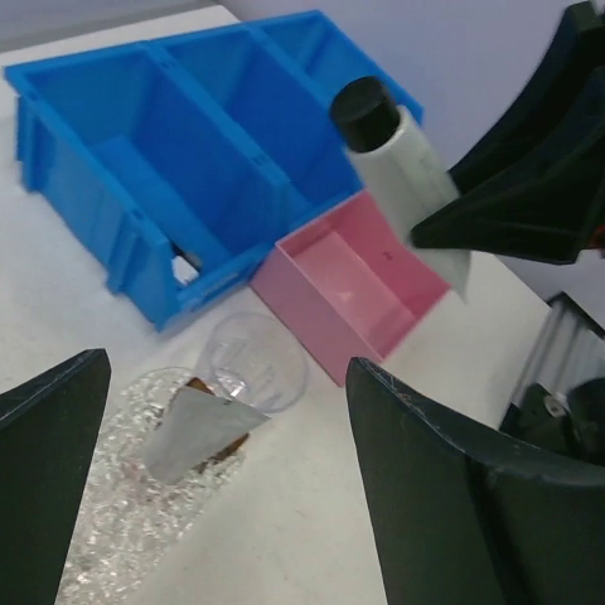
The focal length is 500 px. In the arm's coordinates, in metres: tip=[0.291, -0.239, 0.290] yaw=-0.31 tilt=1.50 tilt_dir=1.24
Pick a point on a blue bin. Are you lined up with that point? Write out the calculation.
Blue bin: at (195, 144)
Spot straight below the gripper: (94, 529)
Error right in the picture ≈ 0.023 m
Error up in the picture ≈ 0.344 m
Picture right, in the arm's axes = (cos(yaw), sin(yaw)) = (cos(-0.31), sin(-0.31)) = (0.952, -0.305)
Picture up, in the arm's axes = (-sin(yaw), cos(yaw)) = (0.305, 0.952)
Move = error right · picture right + error up · picture up = 0.023 · (0.952, -0.305) + 0.344 · (0.305, 0.952) = (0.127, 0.320) m
Target = tip + move = (0.291, -0.239) + (0.127, 0.320) = (0.418, 0.081) m
Length of the move = √(0.127² + 0.320²) = 0.344 m
Lined up (within 0.02 m)? 0.344 ≥ 0.02, so no
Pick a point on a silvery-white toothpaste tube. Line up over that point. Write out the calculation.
Silvery-white toothpaste tube: at (400, 169)
Spot straight below the gripper: (94, 529)
Error right in the picture ≈ 0.077 m
Error up in the picture ≈ 0.113 m
Picture right, in the arm's axes = (cos(yaw), sin(yaw)) = (cos(-0.31), sin(-0.31)) = (0.952, -0.305)
Picture up, in the arm's axes = (-sin(yaw), cos(yaw)) = (0.305, 0.952)
Move = error right · picture right + error up · picture up = 0.077 · (0.952, -0.305) + 0.113 · (0.305, 0.952) = (0.108, 0.084) m
Target = tip + move = (0.291, -0.239) + (0.108, 0.084) = (0.399, -0.155) m
Length of the move = √(0.108² + 0.084²) = 0.137 m
Lined up to begin with (within 0.02 m)? 0.137 ≥ 0.02, so no
